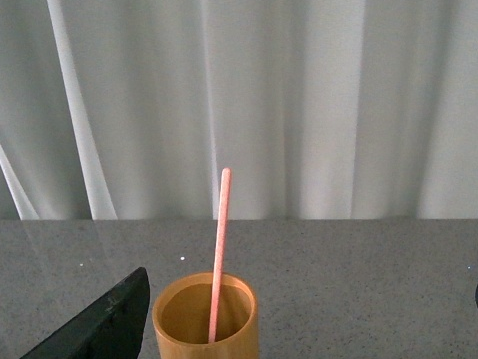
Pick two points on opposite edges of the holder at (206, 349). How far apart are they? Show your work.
Actual span ≈ 7.3 cm
Opposite edges: (159, 350), (257, 347)
Apparent span = √((257 − 159)² + (350 − 347)²) = 98 px
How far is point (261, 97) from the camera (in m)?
0.549
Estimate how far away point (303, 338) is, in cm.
43.7
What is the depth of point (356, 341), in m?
0.433
